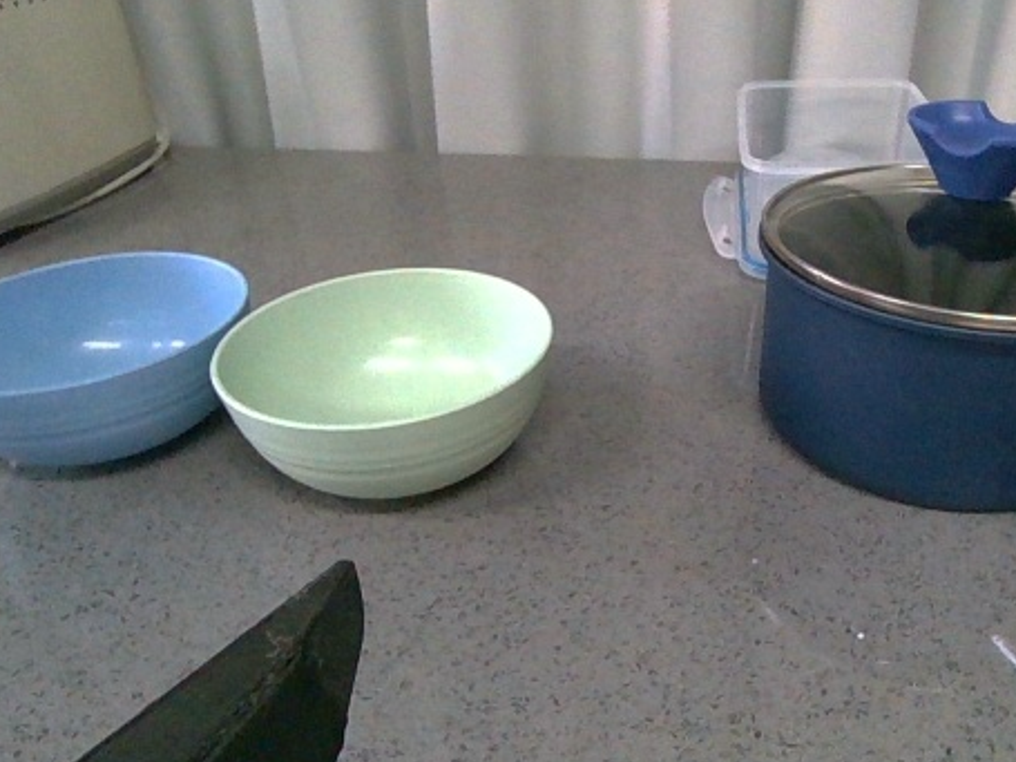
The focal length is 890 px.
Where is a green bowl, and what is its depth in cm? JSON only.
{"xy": [380, 385], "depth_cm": 42.2}
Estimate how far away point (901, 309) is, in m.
0.316
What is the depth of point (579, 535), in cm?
34.7
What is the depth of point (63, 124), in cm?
65.6
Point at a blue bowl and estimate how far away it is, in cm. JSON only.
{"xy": [72, 363], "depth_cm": 43.0}
